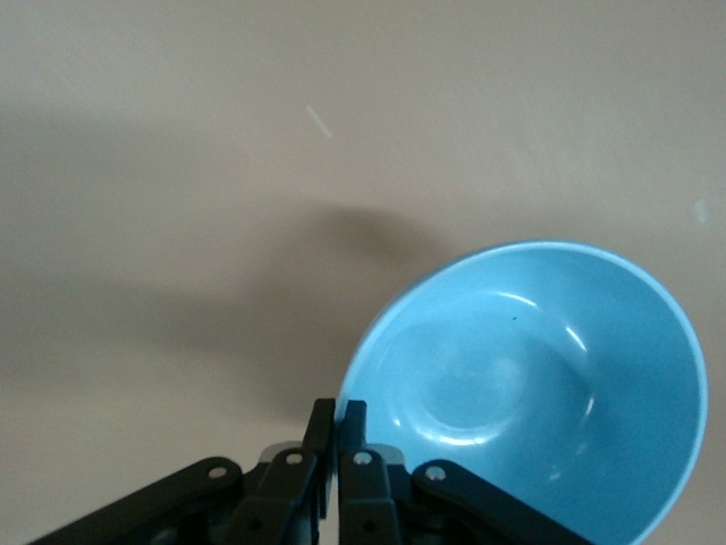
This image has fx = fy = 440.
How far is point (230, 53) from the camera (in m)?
0.204
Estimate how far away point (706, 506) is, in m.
0.311
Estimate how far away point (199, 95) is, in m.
0.208
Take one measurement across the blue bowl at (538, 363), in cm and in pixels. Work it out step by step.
True size: about 12.5 cm
Edges: (383, 311), (702, 436)
Size in pixels = sqrt((702 - 383)^2 + (436 - 311)^2) = 343 px
